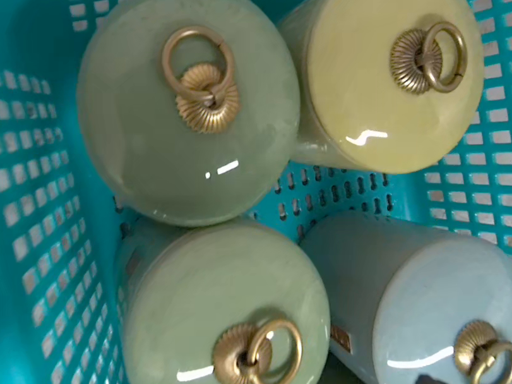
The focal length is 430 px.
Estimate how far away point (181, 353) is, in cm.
14.4
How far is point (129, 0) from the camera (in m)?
0.142
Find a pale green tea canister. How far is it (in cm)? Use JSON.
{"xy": [221, 292], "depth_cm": 14.7}
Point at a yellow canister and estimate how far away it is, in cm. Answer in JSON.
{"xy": [381, 40], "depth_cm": 15.9}
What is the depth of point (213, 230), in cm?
15.4
